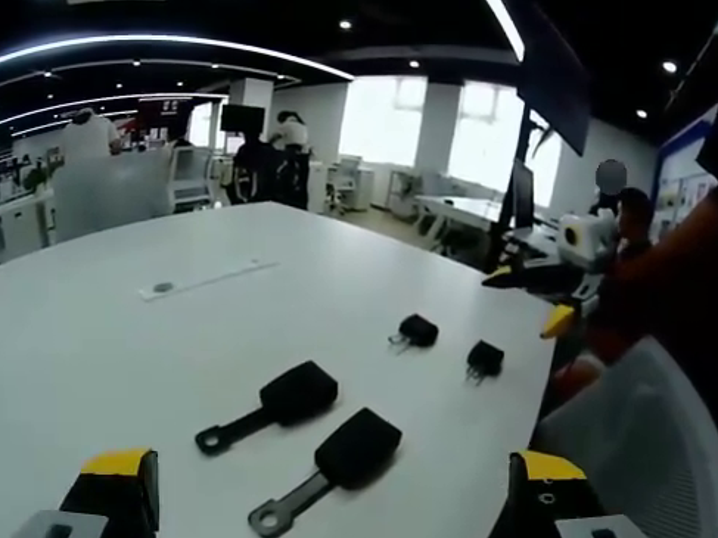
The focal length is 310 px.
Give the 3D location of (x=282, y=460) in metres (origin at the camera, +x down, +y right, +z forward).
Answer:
(0.173, -0.067, 0.238)

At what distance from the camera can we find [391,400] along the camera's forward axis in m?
0.336

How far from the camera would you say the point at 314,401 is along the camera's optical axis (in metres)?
0.300

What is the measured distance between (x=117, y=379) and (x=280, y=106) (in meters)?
7.305

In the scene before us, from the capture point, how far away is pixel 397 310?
53.9 centimetres

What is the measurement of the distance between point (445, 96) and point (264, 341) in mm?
5123

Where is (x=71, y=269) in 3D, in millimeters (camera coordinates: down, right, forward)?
(-22, -640, 479)

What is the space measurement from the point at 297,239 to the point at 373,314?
0.385 m

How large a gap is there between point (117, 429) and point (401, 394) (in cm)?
32.4

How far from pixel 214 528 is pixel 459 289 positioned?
2.076 feet

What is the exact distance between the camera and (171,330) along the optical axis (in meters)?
0.377

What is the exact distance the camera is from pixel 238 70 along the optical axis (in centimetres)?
496.1

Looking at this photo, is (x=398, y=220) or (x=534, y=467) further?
(x=398, y=220)

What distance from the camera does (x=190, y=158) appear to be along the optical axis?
2.253 metres

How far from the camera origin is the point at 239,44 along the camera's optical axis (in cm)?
391.7

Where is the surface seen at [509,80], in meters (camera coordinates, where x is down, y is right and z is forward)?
(-2.874, 2.290, 3.671)

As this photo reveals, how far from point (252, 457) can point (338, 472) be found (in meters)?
0.081

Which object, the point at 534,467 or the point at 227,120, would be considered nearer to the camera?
the point at 534,467

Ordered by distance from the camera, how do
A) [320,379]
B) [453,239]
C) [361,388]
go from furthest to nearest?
[453,239] → [361,388] → [320,379]

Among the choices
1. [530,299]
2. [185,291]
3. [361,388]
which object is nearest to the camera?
[361,388]

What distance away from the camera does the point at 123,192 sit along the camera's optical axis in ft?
2.742

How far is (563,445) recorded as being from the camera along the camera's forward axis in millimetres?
257

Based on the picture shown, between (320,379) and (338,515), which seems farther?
(320,379)
